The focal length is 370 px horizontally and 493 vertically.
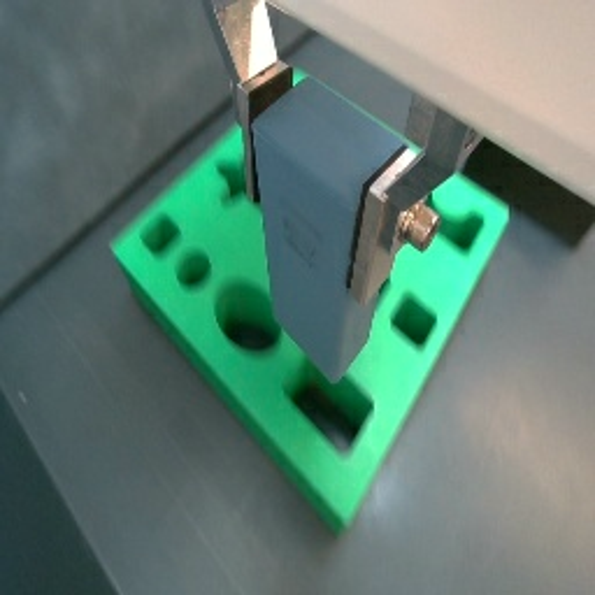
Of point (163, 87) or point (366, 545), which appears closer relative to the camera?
point (366, 545)

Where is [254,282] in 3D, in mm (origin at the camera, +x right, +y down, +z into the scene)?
(-27, -10, 269)

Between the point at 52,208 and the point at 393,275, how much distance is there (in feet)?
1.005

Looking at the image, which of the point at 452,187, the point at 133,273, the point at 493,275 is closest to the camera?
the point at 133,273

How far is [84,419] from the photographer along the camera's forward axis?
27.9 centimetres

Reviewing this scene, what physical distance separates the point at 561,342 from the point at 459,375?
9.3 cm

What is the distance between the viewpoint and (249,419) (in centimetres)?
24.2

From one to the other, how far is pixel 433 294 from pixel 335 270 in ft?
0.491

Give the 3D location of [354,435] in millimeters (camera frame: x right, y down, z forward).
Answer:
(47, 75, 269)

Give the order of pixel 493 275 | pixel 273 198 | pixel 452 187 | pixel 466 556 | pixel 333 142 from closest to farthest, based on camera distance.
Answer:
pixel 333 142 → pixel 273 198 → pixel 466 556 → pixel 452 187 → pixel 493 275

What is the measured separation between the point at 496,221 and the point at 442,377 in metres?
0.103

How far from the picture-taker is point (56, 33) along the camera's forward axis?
1.034ft

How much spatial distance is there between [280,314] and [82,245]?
243mm

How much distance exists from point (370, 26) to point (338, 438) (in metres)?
0.230

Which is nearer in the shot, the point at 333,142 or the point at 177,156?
the point at 333,142

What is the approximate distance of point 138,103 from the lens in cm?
36.7

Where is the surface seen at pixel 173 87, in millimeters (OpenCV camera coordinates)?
(-125, -171, 386)

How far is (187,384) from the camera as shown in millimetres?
289

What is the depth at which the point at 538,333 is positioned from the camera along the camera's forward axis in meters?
0.303

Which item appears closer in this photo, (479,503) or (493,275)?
(479,503)

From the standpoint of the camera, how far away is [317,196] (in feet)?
0.411

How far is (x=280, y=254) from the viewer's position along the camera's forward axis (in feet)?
0.554

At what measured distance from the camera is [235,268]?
27.4 cm
